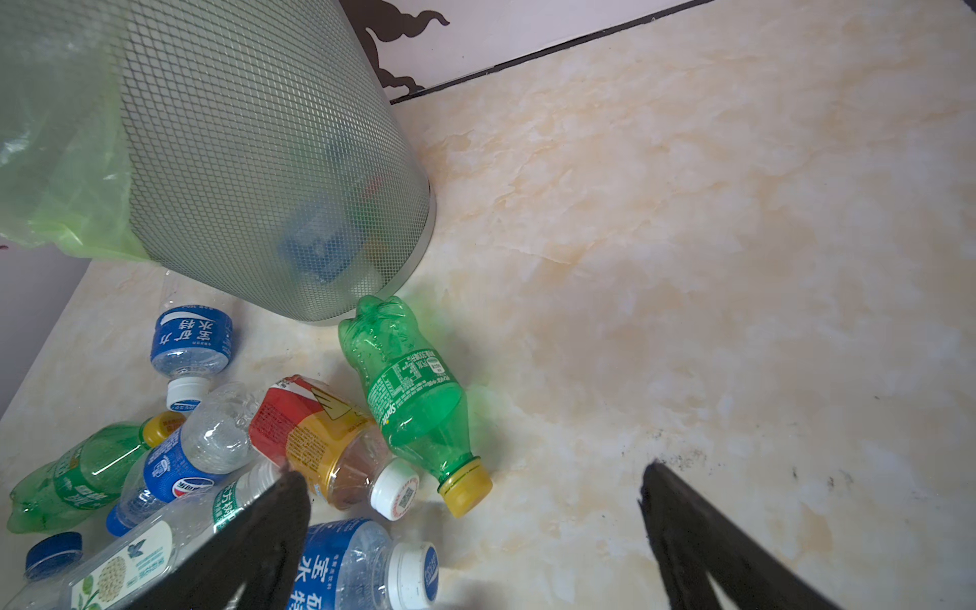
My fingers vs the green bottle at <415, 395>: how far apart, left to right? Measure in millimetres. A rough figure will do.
The lateral move that lines the hand up with the green bottle at <415, 395> is 36 mm left.
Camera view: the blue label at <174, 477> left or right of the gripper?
To line up with the blue label at <174, 477>, the gripper must shift left.
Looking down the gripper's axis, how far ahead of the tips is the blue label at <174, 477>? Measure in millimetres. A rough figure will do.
The blue label at <174, 477> lies ahead of the gripper tips, along the gripper axis, by 119 mm.
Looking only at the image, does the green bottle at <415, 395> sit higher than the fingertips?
Yes.
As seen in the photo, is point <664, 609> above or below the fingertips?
In the photo, point <664, 609> is below the fingertips.
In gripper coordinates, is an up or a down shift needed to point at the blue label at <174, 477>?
To aim directly at the blue label at <174, 477>, the end effector must shift, in its own frame, down.
